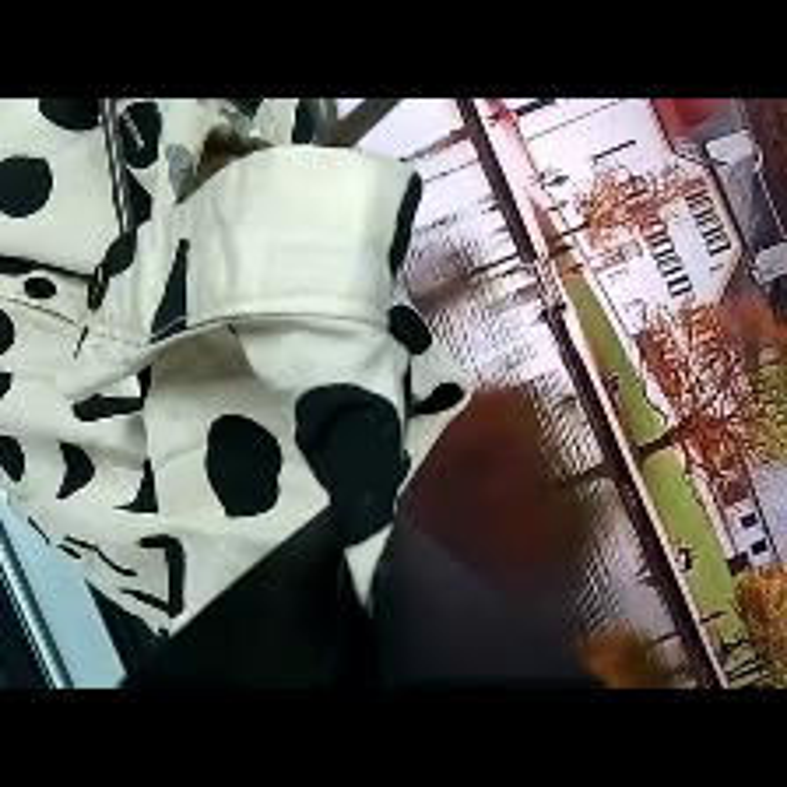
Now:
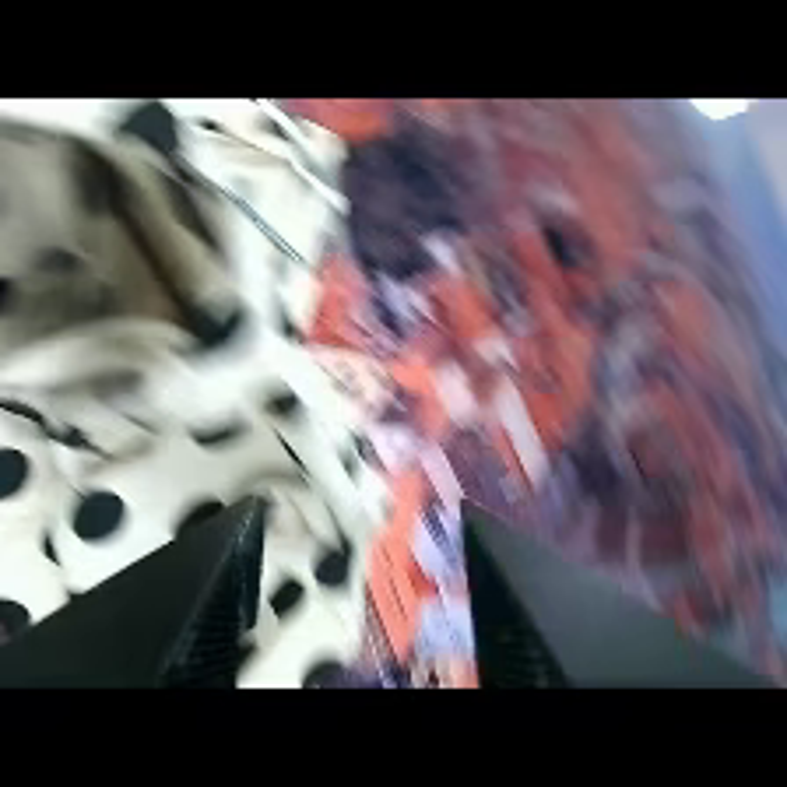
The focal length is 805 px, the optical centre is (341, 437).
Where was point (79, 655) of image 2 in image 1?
on the gripper
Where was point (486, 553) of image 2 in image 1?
on the gripper
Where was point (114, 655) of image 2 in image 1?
on the gripper
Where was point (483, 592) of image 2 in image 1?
on the gripper
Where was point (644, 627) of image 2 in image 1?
on the gripper
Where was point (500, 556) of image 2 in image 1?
on the gripper
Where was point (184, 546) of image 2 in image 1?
on the gripper
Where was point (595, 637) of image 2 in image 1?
on the gripper
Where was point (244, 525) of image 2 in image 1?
on the gripper
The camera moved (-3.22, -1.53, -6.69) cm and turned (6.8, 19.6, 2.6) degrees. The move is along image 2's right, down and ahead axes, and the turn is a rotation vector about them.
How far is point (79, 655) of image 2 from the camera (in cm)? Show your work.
In image 1: it moves with the camera, so can't triangulate
Depth by eye ≈ 9.9 cm
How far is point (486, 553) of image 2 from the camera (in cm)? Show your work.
In image 1: it moves with the camera, so can't triangulate
Depth by eye ≈ 14.1 cm
